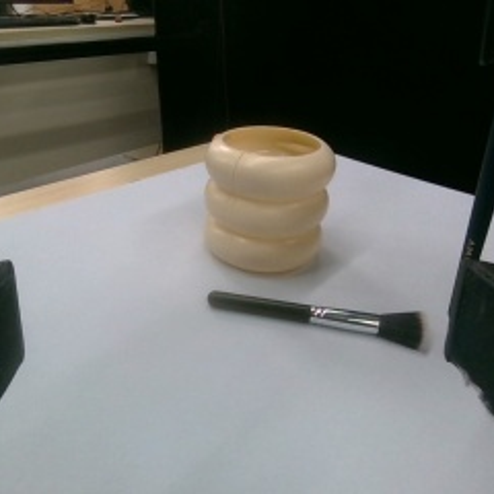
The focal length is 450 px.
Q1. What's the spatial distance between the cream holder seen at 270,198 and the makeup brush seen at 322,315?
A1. Approximately 9.2 centimeters.

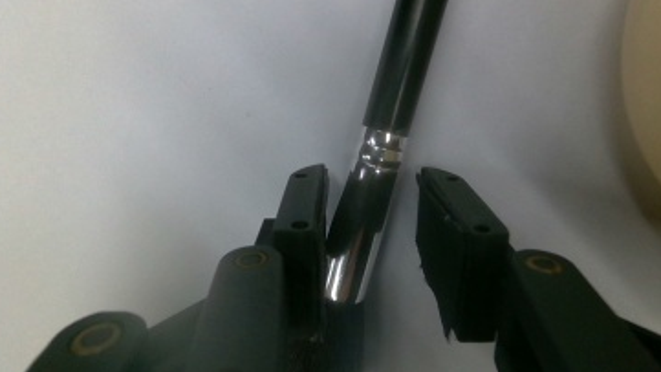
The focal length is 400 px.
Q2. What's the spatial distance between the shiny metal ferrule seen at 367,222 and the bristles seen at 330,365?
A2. Approximately 3.5 centimeters.

